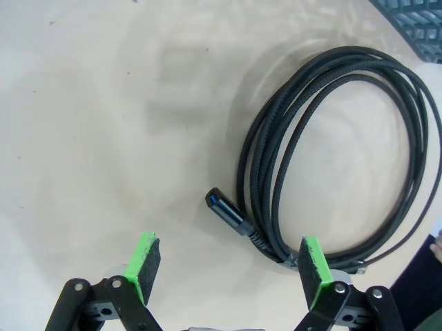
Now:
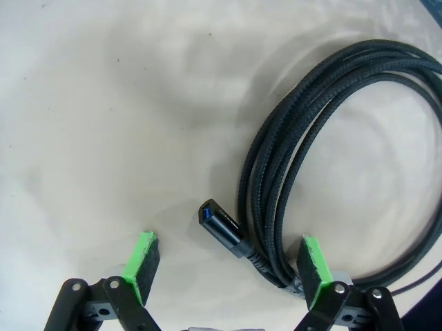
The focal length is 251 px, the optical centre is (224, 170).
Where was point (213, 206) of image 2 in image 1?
[218, 193]
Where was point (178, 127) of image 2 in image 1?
[181, 128]
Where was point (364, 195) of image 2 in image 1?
[340, 176]
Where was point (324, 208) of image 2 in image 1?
[308, 190]
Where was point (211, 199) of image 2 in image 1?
[215, 187]
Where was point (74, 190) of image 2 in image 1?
[83, 194]
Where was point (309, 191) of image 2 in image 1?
[294, 175]
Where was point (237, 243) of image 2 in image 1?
[241, 222]
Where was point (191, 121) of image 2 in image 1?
[192, 122]
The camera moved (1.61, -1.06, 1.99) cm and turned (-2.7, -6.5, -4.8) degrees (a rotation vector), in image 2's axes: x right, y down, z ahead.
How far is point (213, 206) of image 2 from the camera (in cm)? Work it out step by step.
In image 1: (218, 193)
Lens distortion: small
Corrected for the turn = (218, 193) rotated by (2.7, 6.5, 4.8) degrees = (245, 182)
Parallax in x = 245 - 213 = 32 px
Pixels from centre = 245 - 224 = 21 px
Depth = (focal length · move right - pixels from centre · move ahead) / parallax = (251 · 1.61 - 21 · 1.99) / 32 = (404.11 - 41.79) / 32 = 362.32 / 32 = 11.3 cm
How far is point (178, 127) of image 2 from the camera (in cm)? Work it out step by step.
In image 1: (181, 128)
Lens distortion: small
Corrected for the turn = (181, 128) rotated by (2.7, 6.5, 4.8) degrees = (214, 114)
Parallax in x = 214 - 178 = 36 px
Pixels from centre = 214 - 224 = -10 px
Depth = (focal length · move right - pixels from centre · move ahead) / parallax = (251 · 1.61 - (-10) · 1.99) / 36 = (404.11 - (-19.9)) / 36 = 424.01 / 36 = 11.8 cm
